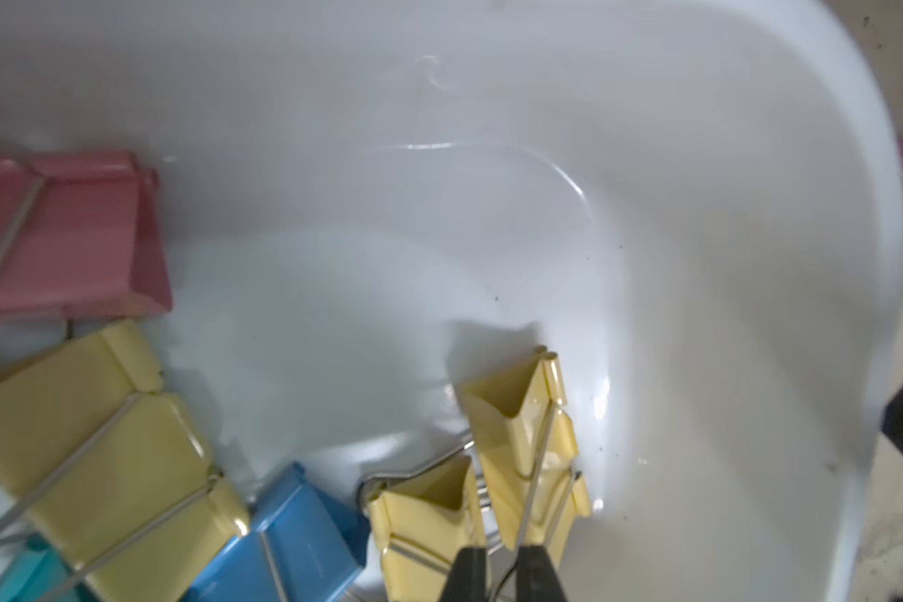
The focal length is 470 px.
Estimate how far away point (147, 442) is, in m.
0.086
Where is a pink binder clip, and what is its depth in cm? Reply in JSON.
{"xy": [84, 268], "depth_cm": 7.4}
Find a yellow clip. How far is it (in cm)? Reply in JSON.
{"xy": [506, 401], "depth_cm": 11.2}
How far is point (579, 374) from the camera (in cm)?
12.9
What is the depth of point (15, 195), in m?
0.072
